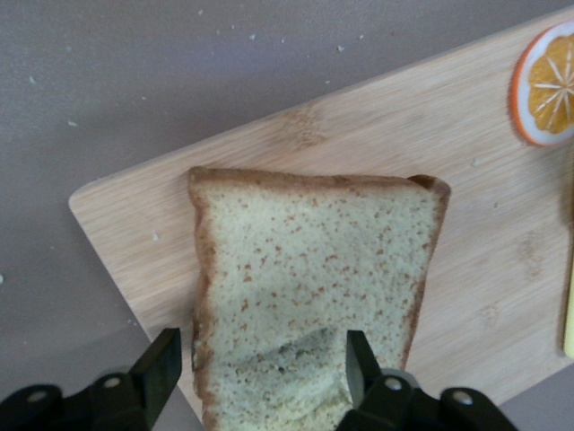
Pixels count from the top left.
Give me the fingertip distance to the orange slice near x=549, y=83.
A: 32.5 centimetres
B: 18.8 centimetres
B
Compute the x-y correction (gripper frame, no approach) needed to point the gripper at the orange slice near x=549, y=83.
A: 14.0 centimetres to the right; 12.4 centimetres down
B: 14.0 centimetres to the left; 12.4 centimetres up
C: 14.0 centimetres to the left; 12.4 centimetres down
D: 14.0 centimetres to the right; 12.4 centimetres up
D
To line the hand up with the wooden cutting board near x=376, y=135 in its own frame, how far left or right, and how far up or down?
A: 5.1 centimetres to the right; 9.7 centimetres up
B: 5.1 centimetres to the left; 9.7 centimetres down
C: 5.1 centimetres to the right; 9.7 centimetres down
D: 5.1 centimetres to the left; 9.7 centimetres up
A
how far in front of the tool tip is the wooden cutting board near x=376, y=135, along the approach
0.6 centimetres
